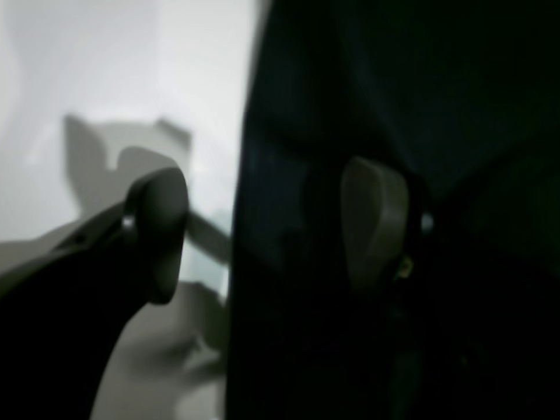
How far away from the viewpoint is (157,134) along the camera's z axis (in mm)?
109

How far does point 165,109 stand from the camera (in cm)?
10.9

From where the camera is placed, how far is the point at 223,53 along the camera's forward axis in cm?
11.1

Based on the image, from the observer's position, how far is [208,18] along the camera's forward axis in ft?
0.352

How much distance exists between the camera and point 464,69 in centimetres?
14.7

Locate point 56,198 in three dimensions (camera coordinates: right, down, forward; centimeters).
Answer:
(-7.5, -0.4, 10.3)

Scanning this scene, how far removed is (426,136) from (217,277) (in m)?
0.108

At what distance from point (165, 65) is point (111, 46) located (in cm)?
1.7

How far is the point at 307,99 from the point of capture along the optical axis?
0.395 feet

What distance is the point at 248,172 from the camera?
0.124 meters

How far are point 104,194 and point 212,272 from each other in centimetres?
5.0

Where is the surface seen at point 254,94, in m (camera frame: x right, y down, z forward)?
(-0.010, -0.043, 0.117)

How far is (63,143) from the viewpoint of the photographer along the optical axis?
10.0cm

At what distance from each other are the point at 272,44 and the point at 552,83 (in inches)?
5.88

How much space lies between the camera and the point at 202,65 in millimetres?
110

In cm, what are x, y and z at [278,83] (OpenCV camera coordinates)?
(-0.1, -4.7, 11.9)

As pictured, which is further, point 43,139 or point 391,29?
point 391,29

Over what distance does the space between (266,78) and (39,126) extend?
7.7cm

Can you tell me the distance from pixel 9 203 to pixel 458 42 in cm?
18.9
